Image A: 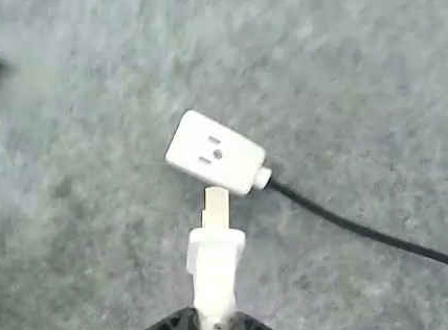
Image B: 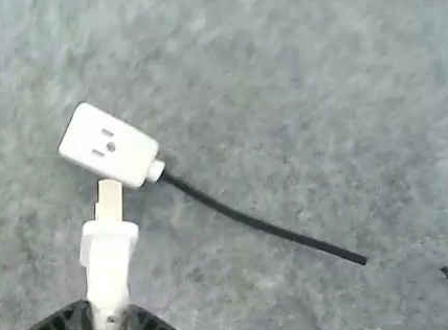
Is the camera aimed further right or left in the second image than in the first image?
Right
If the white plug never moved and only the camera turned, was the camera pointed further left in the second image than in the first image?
No
